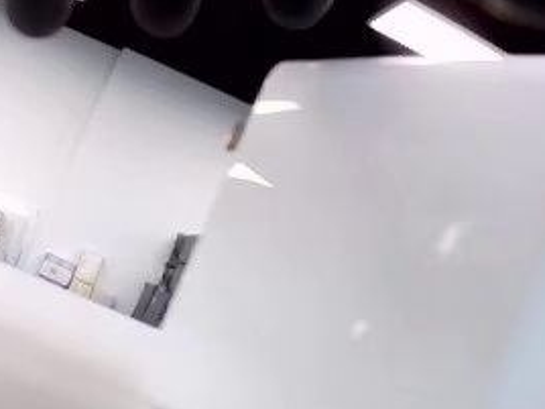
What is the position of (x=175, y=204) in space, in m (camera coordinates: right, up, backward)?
(-0.704, 0.001, -6.197)

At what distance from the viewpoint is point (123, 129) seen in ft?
20.080

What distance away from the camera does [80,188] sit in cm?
608.3

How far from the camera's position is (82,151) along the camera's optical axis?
607.7 cm

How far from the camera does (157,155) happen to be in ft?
20.224

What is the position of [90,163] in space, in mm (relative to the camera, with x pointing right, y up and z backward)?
(-1317, 302, -6089)

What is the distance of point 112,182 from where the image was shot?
6119 millimetres

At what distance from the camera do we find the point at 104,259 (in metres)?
6.123

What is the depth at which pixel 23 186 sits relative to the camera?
19.722 ft

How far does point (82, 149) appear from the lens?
19.932 feet

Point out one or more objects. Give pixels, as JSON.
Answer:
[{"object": "charger", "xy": [415, 379]}]
